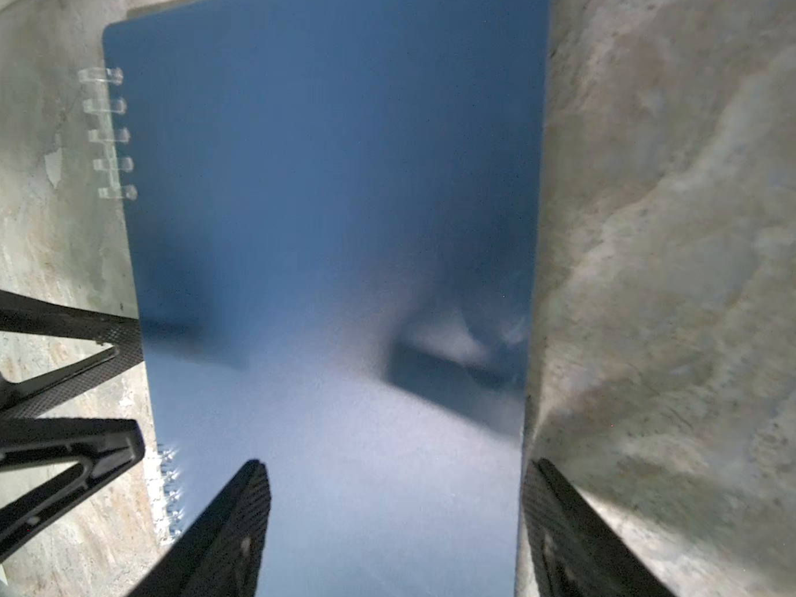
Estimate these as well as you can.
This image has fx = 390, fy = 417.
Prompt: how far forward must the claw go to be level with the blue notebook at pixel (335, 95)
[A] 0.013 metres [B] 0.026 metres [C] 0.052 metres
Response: [C]

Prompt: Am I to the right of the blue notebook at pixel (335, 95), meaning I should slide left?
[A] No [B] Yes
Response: [B]

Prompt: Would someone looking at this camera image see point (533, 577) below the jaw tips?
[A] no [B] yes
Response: [B]

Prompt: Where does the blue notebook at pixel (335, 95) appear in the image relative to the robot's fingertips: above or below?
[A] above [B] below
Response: [A]

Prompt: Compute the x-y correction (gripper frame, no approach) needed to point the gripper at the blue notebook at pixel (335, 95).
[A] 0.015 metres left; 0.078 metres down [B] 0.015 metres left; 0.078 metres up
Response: [B]

